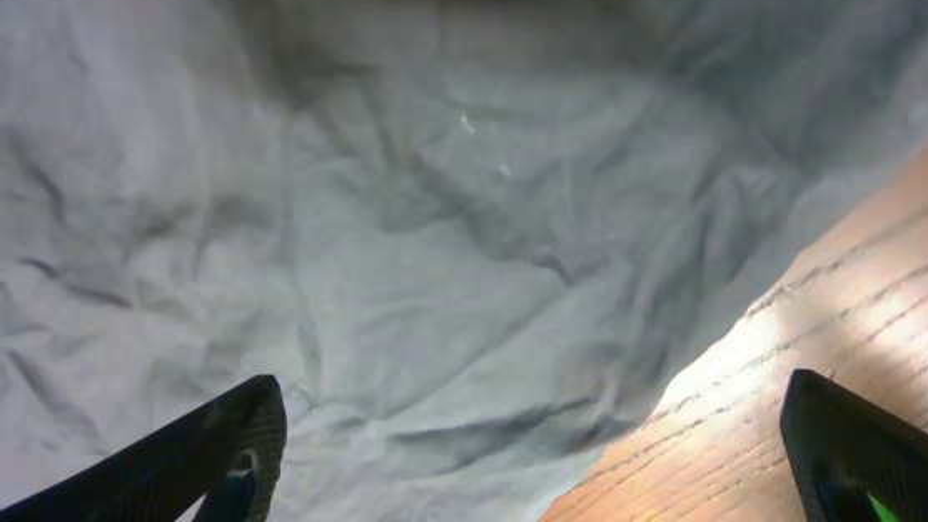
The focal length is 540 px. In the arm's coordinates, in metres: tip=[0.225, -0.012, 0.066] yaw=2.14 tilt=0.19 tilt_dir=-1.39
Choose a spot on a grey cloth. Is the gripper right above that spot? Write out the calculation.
Grey cloth: at (418, 187)
Going straight down, the gripper lands at: (577, 242)
Error right in the picture ≈ -0.051 m
Error up in the picture ≈ 0.015 m
Picture right, in the arm's axes = (cos(yaw), sin(yaw)) = (cos(2.14), sin(2.14)) = (-0.539, 0.842)
Picture up, in the arm's axes = (-sin(yaw), cos(yaw)) = (-0.842, -0.539)
Move = error right * picture right + error up * picture up = -0.051 * (-0.539, 0.842) + 0.015 * (-0.842, -0.539) = (0.015, -0.051) m
Target = tip + move = (0.225, -0.012) + (0.015, -0.051) = (0.240, -0.063) m
Distance to move = sqrt(0.015^2 + (-0.051)^2) = 0.053 m
Lined up (within 0.02 m)? 0.053 >= 0.02, so no
